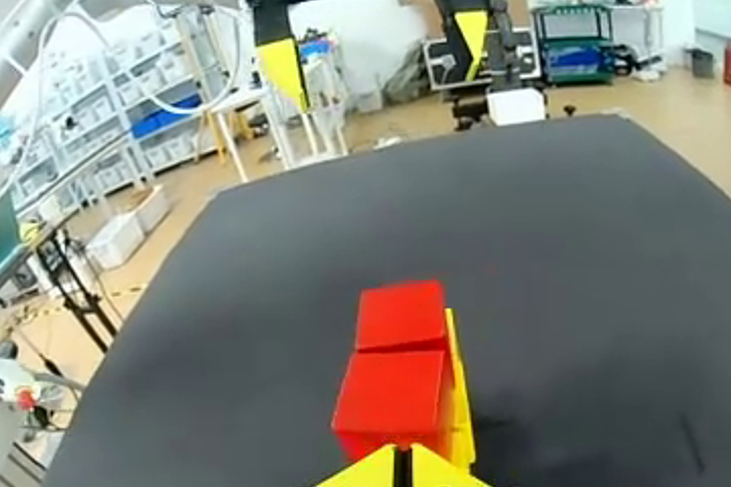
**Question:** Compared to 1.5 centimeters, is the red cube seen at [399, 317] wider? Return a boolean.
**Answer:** true

